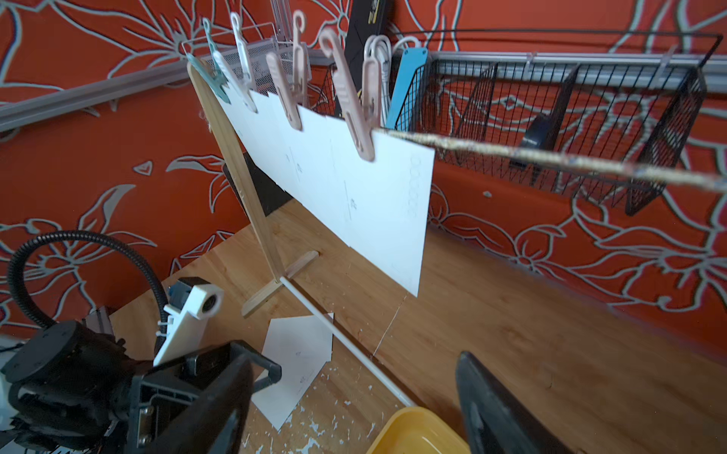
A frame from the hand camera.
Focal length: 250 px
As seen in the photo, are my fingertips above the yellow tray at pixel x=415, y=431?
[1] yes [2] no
1
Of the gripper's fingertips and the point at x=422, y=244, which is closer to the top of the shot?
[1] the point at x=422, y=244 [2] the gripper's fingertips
1
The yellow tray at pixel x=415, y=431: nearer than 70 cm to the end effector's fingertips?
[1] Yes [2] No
1
